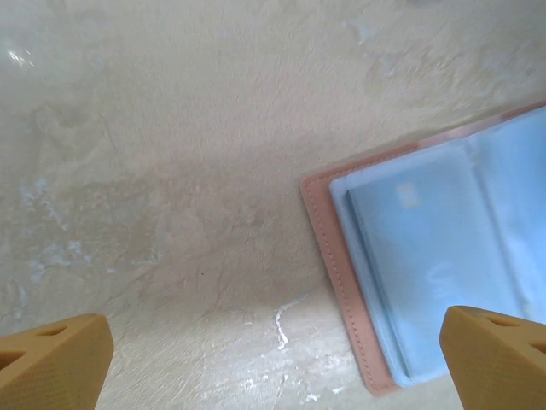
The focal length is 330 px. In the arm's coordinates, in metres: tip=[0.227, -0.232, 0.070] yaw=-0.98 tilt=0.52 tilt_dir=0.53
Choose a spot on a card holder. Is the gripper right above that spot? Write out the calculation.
Card holder: pixel (438, 232)
Spot straight below the gripper: (266, 285)
Offset right in the image ≈ 0.077 m
Offset up in the image ≈ 0.025 m
Image right, in the arm's axes = (cos(yaw), sin(yaw)) = (cos(-0.98), sin(-0.98)) = (0.557, -0.830)
Image up, in the arm's axes = (-sin(yaw), cos(yaw)) = (0.830, 0.557)
Move = offset right · image right + offset up · image up = 0.077 · (0.557, -0.830) + 0.025 · (0.830, 0.557) = (0.064, -0.050) m
Goal = tip + move = (0.227, -0.232) + (0.064, -0.050) = (0.291, -0.282) m
Length of the move = √(0.064² + (-0.050)²) = 0.081 m
Lined up (within 0.02 m)? 0.081 ≥ 0.02, so no
